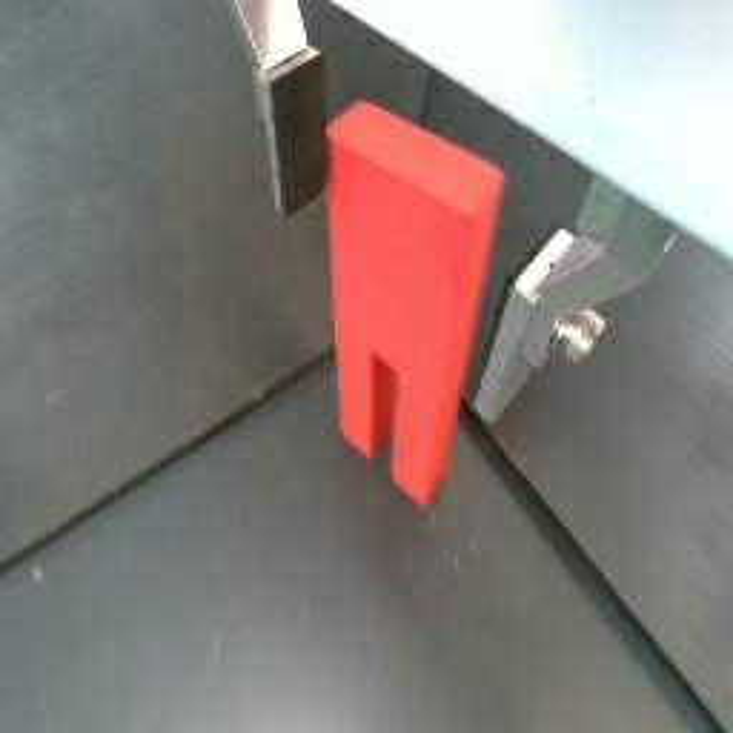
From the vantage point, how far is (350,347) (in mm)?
225

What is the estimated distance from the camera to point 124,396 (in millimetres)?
255

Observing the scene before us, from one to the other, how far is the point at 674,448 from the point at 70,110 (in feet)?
1.093

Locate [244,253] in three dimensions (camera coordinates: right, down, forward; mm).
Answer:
(-70, -54, 277)

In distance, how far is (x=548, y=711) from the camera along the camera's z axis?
20.6cm

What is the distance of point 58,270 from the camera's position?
0.239 metres

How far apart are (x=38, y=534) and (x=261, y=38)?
0.755ft

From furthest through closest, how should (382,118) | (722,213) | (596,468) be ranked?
(596,468) > (382,118) > (722,213)

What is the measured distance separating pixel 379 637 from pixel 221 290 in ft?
0.567

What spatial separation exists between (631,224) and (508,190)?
8.09 inches

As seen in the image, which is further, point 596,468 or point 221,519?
point 221,519

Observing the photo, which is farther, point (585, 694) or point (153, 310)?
point (153, 310)

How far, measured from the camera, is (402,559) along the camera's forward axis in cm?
24.3

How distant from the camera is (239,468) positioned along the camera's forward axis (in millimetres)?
271

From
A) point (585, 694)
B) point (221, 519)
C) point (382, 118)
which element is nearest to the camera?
point (382, 118)

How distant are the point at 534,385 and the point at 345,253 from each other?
130mm

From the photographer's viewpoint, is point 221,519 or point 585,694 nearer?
point 585,694

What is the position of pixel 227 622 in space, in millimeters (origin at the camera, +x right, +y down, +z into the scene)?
(-67, 97, 228)

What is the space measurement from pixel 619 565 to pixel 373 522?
0.125m

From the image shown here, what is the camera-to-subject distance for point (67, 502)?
0.810 ft

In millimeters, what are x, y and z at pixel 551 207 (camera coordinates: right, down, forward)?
(112, -71, 259)

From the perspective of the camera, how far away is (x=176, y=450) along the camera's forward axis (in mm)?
269

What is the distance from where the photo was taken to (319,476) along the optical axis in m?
0.267
